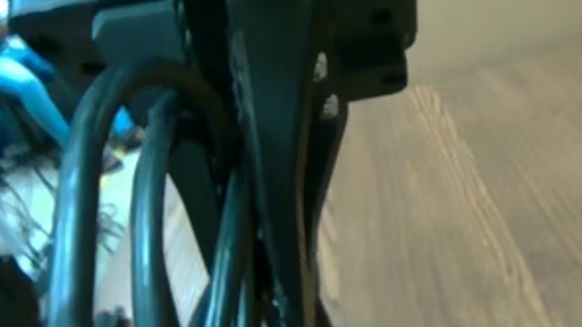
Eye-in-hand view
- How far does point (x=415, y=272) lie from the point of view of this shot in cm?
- 55.5 cm
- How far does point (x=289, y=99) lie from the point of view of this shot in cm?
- 14.2 cm
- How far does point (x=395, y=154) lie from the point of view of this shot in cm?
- 77.1 cm
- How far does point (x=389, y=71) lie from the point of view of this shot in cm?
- 19.0 cm
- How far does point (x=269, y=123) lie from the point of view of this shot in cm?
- 14.2 cm
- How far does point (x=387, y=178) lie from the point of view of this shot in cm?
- 72.2 cm
